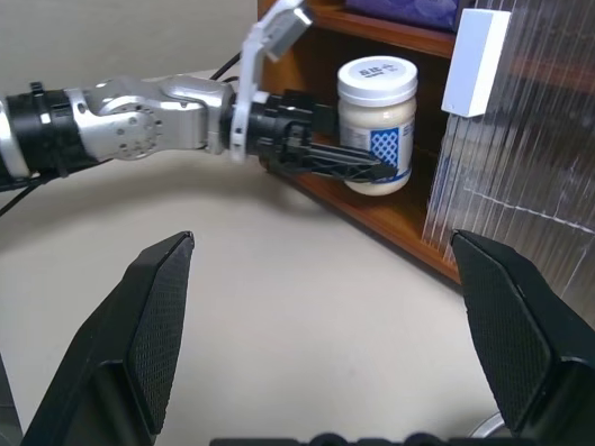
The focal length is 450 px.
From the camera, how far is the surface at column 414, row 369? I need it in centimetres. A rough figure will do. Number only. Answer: 27
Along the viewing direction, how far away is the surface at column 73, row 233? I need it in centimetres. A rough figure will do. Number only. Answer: 36
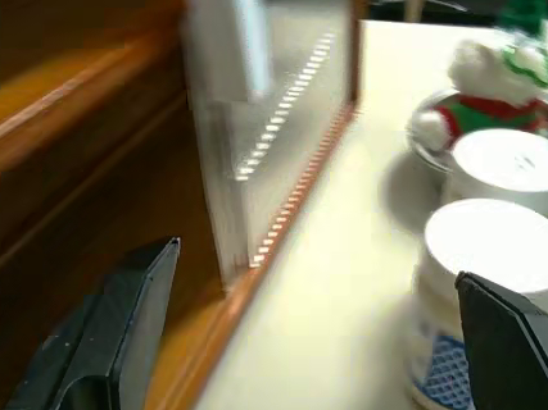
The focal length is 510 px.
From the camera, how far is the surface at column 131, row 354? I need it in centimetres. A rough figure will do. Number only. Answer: 7
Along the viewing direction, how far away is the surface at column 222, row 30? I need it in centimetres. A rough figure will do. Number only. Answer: 19
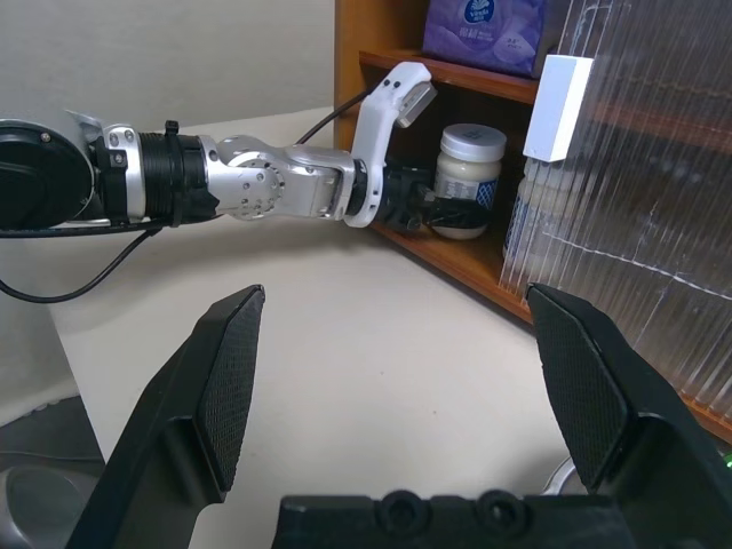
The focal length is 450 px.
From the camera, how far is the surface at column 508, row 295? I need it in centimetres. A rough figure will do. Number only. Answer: 34
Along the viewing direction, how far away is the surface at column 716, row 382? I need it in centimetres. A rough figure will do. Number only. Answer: 25
